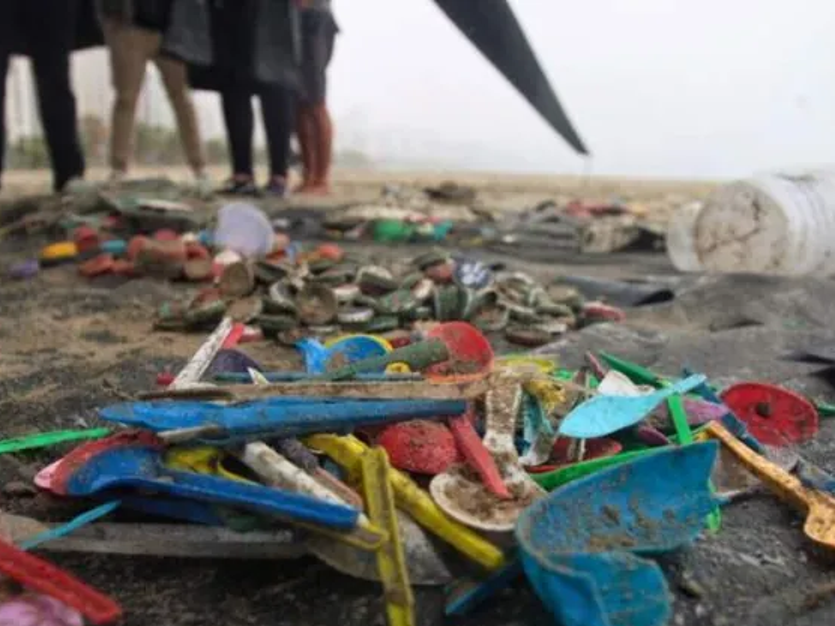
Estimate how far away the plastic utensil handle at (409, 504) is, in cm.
34.4
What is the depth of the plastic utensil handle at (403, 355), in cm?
53.3
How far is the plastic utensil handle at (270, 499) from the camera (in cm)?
33.0
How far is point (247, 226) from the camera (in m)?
1.134
